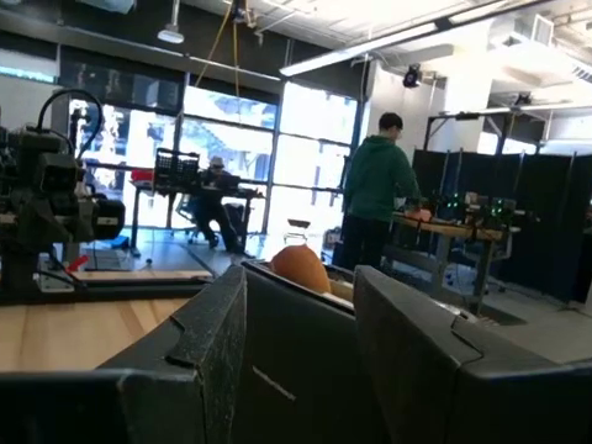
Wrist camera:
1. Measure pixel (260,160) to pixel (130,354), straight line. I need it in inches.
183.9
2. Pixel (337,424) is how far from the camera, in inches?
11.3
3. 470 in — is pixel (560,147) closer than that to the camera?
yes
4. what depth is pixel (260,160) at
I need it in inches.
183.4
